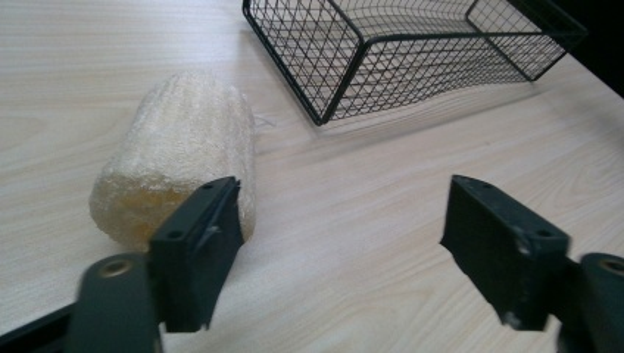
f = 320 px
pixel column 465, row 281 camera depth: 0.215 metres
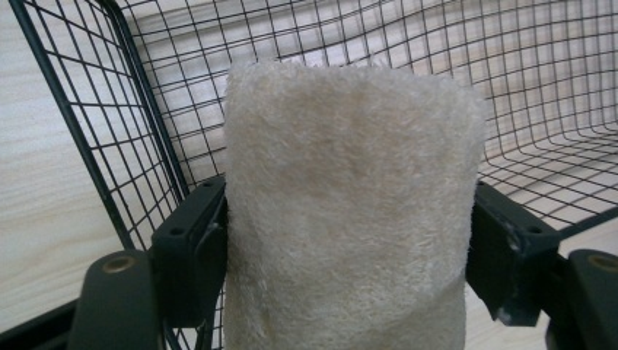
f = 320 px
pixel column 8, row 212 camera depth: 0.157 metres
